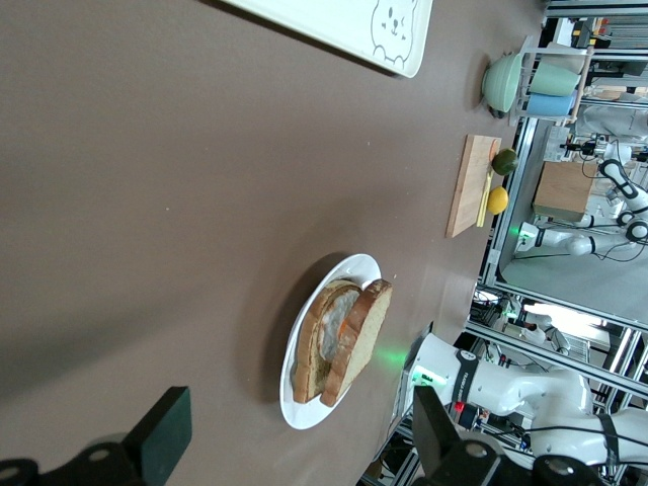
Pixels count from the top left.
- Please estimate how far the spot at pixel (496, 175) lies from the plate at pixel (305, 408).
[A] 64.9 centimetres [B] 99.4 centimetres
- B
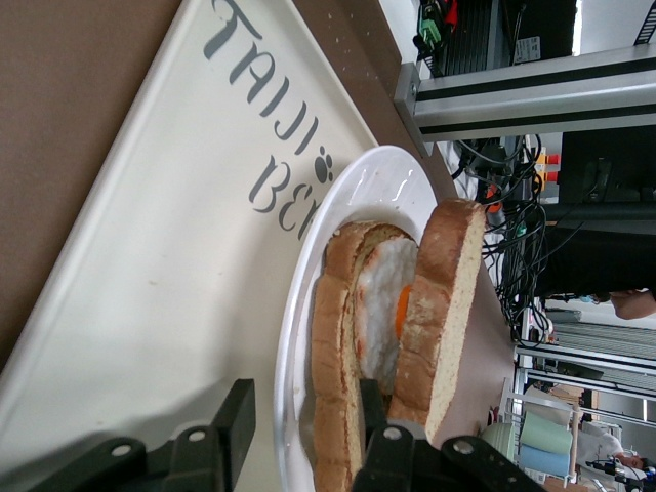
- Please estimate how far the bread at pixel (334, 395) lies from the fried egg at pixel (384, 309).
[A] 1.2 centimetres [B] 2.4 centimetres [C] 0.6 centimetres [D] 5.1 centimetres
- D
